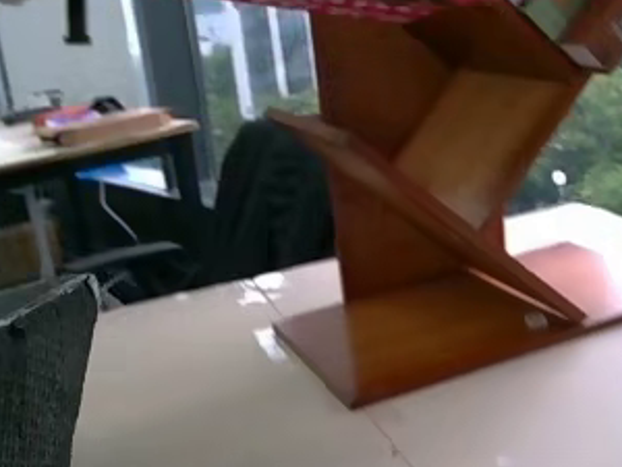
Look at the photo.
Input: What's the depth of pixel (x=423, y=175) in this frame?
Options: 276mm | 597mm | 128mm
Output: 597mm
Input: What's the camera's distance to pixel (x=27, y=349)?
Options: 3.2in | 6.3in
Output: 3.2in
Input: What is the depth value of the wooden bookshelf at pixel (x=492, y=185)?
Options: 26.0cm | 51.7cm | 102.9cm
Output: 51.7cm
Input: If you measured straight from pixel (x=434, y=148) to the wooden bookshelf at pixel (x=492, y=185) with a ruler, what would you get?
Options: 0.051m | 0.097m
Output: 0.097m
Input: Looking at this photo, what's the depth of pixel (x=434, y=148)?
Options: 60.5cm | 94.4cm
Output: 60.5cm
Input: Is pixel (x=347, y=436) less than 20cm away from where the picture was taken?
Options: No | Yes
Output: No
